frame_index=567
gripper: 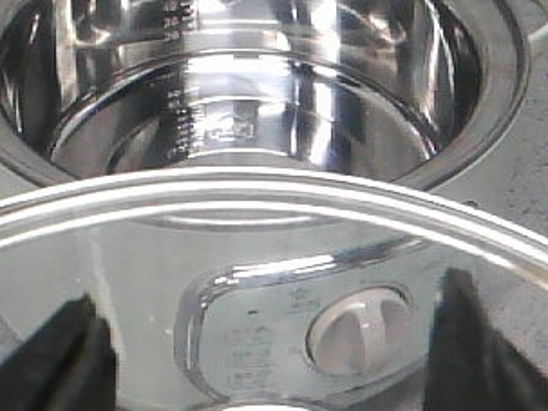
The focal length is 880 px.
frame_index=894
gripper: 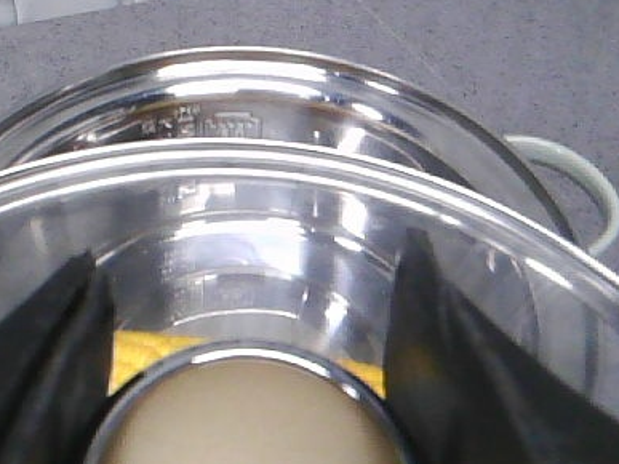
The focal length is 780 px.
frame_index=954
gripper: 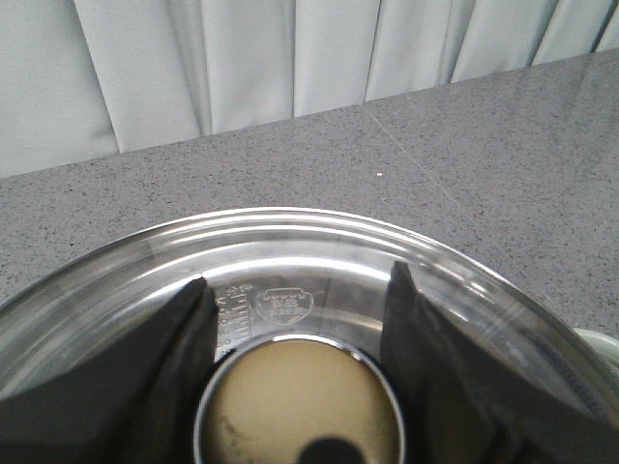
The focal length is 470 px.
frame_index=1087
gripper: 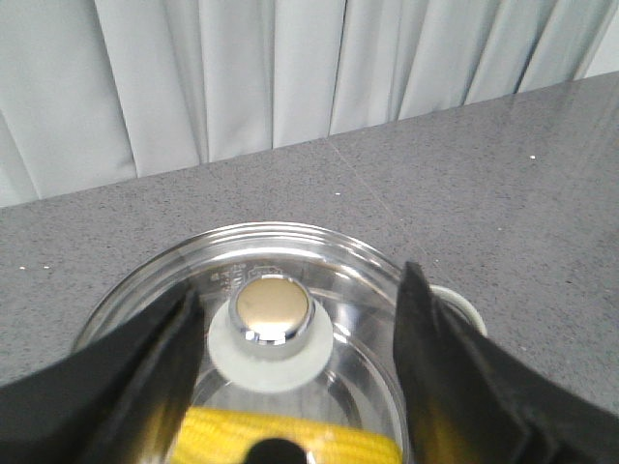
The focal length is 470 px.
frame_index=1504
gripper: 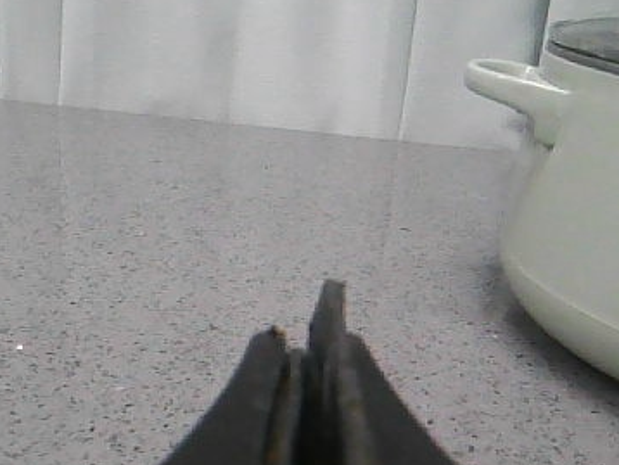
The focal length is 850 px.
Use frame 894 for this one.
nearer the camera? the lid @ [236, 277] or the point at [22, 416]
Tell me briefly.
the point at [22, 416]
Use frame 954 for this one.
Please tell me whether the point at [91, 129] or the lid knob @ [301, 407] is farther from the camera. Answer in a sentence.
The point at [91, 129] is the more distant one.
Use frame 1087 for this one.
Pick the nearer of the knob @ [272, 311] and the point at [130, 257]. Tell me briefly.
The knob @ [272, 311], I think.
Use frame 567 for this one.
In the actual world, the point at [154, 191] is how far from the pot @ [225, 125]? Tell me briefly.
Roughly 11.1 in.
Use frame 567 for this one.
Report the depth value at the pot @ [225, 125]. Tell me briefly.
Approximately 18.4 in.
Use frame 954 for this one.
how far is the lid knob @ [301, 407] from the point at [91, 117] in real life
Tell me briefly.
About 16.4 in.
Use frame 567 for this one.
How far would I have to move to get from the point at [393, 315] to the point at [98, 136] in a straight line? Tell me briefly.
Roughly 7.9 in in a straight line.
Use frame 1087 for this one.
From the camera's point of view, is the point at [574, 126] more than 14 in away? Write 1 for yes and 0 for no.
1
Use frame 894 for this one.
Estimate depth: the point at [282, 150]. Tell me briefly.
About 7.7 in.
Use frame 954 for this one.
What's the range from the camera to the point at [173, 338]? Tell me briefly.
Estimated at 3.4 in.
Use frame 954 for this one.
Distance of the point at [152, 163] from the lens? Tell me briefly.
Depth: 18.3 in.
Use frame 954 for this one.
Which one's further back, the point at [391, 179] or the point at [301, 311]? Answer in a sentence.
The point at [391, 179] is the farther one.
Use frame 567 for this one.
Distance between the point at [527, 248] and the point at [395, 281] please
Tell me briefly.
About 5.0 in.
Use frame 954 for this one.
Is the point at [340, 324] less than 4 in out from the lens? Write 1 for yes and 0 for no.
0
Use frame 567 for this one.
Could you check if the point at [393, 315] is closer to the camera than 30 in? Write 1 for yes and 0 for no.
1
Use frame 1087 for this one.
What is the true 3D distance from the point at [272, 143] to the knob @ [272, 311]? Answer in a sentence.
That's roughly 18.6 in.
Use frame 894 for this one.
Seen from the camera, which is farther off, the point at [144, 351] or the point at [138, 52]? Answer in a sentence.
I'd go with the point at [138, 52].
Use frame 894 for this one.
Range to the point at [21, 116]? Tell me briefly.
12.2 in, roughly.
